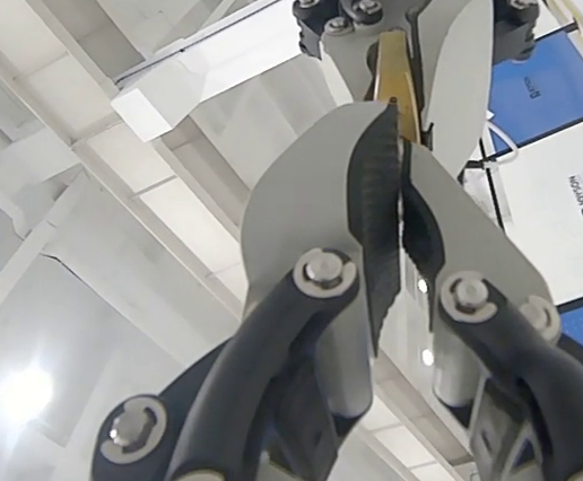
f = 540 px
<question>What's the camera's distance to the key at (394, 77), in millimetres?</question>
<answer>approx. 146 mm</answer>
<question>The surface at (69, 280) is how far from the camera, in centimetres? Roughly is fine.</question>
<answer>approx. 421 cm</answer>
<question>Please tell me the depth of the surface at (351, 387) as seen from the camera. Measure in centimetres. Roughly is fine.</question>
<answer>approx. 10 cm</answer>
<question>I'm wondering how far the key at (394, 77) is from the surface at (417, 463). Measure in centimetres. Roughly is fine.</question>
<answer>approx. 621 cm</answer>
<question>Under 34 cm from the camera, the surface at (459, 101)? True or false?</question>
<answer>true</answer>
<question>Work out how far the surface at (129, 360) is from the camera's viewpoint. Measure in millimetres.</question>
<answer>approx. 4534 mm</answer>
